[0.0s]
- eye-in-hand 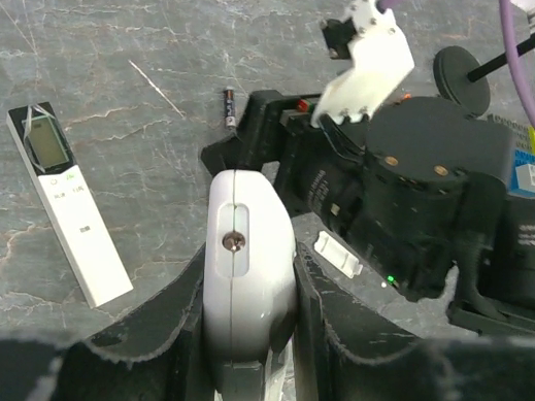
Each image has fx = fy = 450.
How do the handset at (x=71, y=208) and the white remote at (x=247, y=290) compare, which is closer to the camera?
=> the white remote
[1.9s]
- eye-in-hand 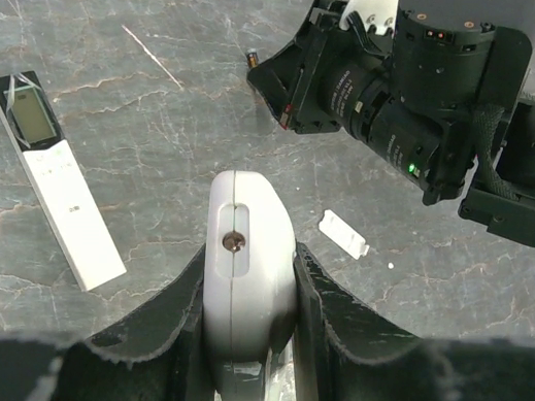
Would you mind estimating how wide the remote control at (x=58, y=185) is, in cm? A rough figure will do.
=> 3 cm
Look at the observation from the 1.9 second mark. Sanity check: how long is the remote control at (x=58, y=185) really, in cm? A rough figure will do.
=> 15 cm
